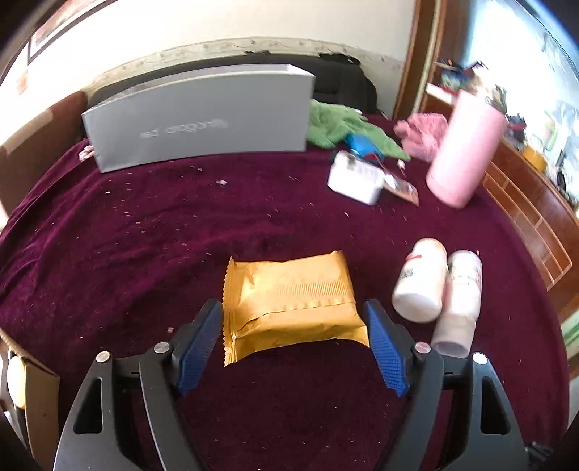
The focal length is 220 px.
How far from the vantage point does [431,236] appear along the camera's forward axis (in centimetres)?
18.1

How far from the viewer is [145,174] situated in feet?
0.684

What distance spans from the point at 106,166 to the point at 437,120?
496 mm

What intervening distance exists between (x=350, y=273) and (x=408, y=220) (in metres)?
0.094

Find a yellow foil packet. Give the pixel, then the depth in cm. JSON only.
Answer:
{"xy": [289, 300], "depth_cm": 10.5}

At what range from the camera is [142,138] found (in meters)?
0.193

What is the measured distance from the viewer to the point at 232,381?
3.87 inches

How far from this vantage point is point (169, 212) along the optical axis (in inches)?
6.87

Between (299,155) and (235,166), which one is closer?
(235,166)

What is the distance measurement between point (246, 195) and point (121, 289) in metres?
0.133

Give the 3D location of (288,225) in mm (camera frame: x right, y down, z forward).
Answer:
(-1, -15, 174)

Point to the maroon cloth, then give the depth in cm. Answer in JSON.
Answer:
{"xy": [144, 235], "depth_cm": 15.5}

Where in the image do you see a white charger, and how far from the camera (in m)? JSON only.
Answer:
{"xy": [356, 177], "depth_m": 0.190}

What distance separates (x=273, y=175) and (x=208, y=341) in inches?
6.85

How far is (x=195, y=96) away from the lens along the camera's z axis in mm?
174

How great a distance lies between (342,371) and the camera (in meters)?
0.106

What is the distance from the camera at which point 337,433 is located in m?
0.082

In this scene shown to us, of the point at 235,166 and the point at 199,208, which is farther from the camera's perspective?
the point at 235,166

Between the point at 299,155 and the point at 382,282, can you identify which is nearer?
the point at 382,282

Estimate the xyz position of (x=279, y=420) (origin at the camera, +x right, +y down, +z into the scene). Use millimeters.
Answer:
(-6, 89, 87)
